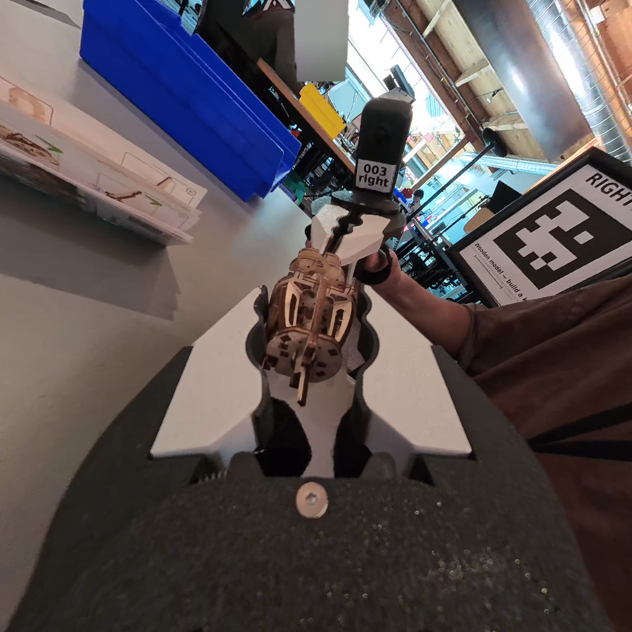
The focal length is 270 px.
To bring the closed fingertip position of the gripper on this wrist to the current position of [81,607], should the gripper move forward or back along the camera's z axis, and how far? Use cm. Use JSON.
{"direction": "back", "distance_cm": 11.4}

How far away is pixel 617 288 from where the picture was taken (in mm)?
332

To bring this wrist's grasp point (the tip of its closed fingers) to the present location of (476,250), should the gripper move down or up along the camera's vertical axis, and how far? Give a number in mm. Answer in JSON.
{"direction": "up", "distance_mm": 137}

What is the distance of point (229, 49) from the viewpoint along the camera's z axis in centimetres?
154.0

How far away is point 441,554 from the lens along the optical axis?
43 millimetres

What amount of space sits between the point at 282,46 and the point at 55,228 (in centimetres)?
188.9

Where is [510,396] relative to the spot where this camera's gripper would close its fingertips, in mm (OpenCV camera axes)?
(246, 117, 182)

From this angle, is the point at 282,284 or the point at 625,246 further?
the point at 625,246

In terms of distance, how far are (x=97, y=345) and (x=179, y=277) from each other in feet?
0.314

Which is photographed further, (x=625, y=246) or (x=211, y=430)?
(x=625, y=246)

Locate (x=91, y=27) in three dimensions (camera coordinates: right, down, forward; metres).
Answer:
(-0.277, -0.356, 0.327)

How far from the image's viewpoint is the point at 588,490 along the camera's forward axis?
238 millimetres

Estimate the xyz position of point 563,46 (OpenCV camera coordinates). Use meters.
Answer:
(2.367, -2.578, 2.540)

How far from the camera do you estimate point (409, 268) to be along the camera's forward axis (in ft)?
13.099

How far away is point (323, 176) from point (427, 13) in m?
4.372

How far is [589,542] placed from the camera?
0.217 metres

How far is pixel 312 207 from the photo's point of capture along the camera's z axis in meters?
0.241

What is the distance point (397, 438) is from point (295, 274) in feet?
0.323

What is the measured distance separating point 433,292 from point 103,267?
4482mm

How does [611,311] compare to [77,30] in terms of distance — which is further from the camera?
[77,30]

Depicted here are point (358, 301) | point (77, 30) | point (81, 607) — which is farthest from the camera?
point (77, 30)

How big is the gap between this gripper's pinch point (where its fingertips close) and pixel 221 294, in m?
0.151

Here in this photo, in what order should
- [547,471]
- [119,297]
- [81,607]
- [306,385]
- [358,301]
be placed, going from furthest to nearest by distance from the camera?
[547,471], [119,297], [358,301], [306,385], [81,607]

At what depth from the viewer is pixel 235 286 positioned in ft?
0.959

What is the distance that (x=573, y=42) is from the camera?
2.463 metres

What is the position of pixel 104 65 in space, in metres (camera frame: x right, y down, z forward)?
(-0.279, -0.330, 0.349)

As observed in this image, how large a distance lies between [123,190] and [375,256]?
192mm
